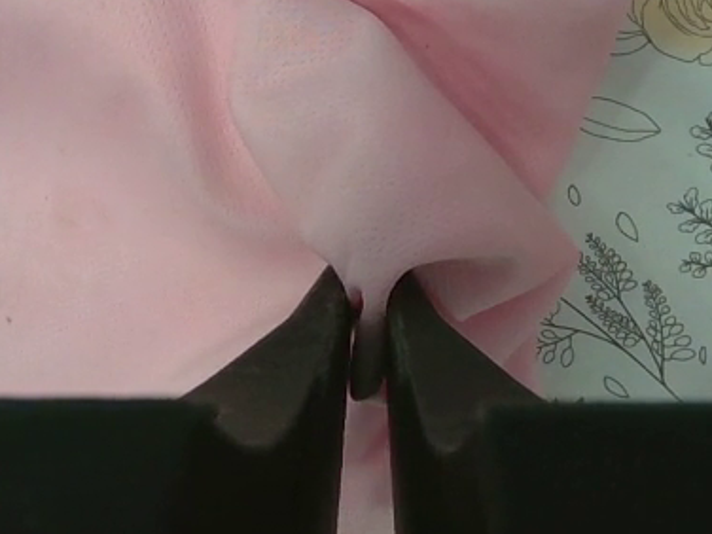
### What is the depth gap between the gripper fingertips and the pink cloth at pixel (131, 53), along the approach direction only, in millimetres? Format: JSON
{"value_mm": 34}

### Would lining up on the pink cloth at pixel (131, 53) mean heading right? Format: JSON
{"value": false}

